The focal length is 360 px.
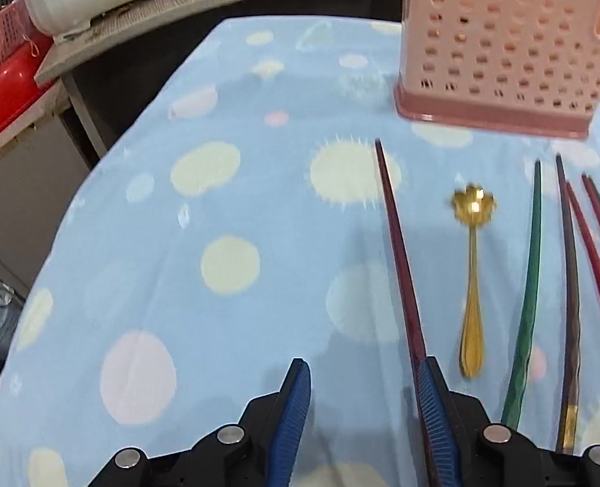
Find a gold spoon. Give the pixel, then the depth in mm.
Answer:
(472,274), 177 mm

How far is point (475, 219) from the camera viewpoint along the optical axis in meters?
0.194

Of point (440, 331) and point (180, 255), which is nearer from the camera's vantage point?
point (440, 331)

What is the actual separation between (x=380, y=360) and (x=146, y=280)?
0.449ft

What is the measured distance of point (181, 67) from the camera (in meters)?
0.366

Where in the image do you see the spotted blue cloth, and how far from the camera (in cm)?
(245, 244), 20.4 cm

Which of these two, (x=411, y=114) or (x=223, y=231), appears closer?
(x=223, y=231)

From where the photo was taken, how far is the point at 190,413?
148mm

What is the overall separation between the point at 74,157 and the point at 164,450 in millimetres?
547

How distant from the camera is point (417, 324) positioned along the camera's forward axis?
0.536ft

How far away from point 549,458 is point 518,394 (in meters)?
0.093

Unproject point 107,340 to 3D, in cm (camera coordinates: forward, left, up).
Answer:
(17.4, 11.0, -5.0)

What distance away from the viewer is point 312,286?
0.604ft

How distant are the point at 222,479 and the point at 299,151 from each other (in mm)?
218

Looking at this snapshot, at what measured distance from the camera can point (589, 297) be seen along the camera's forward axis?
0.155 m

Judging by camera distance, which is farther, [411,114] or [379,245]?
[411,114]

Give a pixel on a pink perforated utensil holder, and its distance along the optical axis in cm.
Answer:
(508, 52), 19.9 cm

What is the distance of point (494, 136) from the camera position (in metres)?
0.244

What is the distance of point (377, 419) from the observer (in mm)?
139

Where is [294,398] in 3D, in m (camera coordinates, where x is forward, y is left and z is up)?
(0.099, 0.003, -0.046)
